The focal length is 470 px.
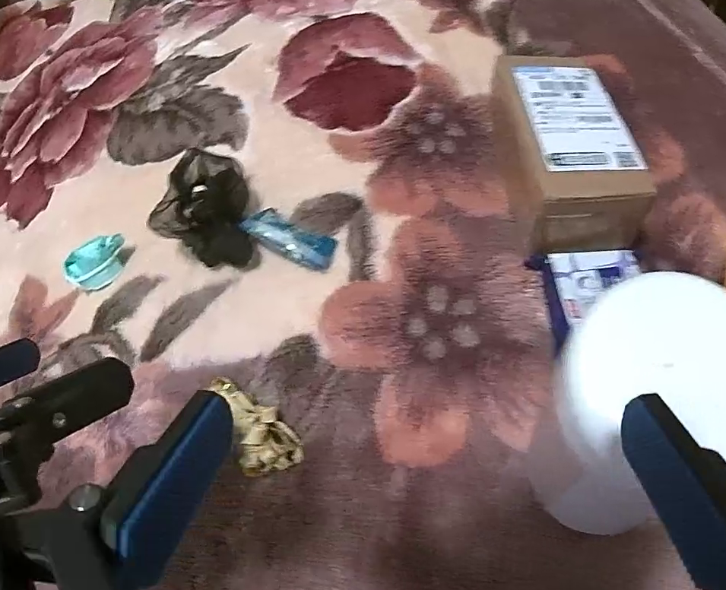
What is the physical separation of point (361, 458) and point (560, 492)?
0.135m

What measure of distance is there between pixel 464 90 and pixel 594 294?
0.859ft

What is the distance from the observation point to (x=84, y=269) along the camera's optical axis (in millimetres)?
408

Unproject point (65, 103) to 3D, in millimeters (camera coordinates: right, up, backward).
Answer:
(-547, 330, -667)

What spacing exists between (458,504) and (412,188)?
253mm

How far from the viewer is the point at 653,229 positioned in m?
0.324

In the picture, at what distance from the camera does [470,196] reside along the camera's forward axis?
37.7cm

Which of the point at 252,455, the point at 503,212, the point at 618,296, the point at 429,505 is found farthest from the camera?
the point at 503,212

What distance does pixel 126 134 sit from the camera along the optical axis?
1.838ft

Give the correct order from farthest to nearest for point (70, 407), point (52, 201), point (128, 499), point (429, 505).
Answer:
point (52, 201) → point (429, 505) → point (70, 407) → point (128, 499)

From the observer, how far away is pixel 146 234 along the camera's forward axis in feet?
1.456

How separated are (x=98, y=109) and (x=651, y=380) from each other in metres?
0.784

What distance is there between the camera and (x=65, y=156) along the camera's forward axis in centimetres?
59.5

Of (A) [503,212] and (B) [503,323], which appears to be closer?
(B) [503,323]

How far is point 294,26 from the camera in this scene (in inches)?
22.47

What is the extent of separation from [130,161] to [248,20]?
28.6cm

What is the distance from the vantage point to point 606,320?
0.541 feet

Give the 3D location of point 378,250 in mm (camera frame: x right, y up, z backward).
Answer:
(12, 34, -362)

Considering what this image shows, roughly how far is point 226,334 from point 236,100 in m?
0.292

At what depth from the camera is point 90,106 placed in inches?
24.88

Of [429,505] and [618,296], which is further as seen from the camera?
[429,505]

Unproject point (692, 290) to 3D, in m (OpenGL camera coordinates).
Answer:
(0.136, 0.000, -0.159)

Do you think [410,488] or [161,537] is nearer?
[161,537]
